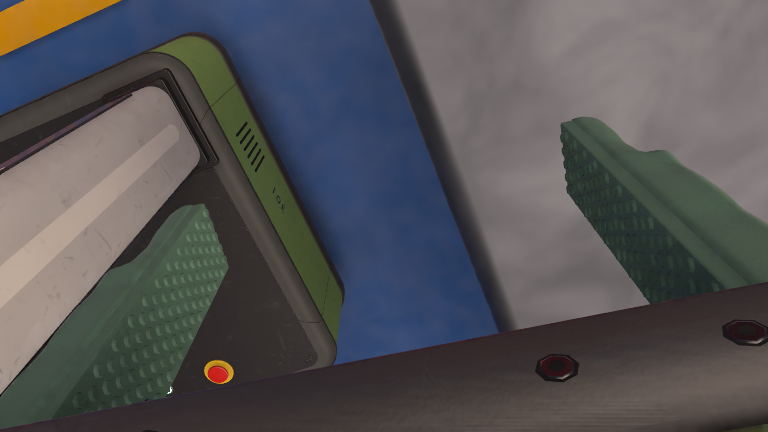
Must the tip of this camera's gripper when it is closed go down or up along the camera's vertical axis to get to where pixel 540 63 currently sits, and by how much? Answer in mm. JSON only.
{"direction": "up", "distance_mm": 58}

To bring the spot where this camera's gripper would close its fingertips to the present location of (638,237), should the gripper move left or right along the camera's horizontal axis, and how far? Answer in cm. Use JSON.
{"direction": "right", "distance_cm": 5.3}

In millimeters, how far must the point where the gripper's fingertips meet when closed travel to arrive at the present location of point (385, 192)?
950

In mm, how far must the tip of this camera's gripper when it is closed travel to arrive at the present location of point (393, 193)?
951

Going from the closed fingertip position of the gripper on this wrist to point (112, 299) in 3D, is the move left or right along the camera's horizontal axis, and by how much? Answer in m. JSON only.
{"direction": "left", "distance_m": 0.062}

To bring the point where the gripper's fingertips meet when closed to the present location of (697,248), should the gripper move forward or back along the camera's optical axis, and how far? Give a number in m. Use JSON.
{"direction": "back", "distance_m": 0.085}

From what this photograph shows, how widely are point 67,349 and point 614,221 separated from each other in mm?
122

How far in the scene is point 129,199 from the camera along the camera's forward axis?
23.43 inches

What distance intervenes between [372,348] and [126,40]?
0.770m

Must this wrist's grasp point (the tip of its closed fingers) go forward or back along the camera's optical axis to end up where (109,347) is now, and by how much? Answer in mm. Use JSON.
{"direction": "back", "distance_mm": 64}

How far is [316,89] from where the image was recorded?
1053 mm

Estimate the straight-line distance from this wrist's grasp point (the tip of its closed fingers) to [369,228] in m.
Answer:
0.982

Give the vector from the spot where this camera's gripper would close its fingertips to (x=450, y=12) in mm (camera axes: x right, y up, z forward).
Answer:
(26, 76, 52)

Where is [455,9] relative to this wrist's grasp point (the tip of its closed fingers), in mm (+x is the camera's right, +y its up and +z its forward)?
(28, 77, 52)

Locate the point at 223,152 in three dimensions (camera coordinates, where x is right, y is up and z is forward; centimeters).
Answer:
(-22.3, 8.8, 82.3)

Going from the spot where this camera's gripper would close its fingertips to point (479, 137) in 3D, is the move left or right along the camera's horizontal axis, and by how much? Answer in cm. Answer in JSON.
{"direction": "right", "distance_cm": 4.1}

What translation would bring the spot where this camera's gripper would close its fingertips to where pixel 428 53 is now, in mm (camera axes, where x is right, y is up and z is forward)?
(18, 62, 59)

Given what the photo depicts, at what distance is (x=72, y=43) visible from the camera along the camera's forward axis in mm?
1020

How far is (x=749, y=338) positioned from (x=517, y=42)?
199 mm

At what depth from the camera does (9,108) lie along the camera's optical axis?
1.067 metres
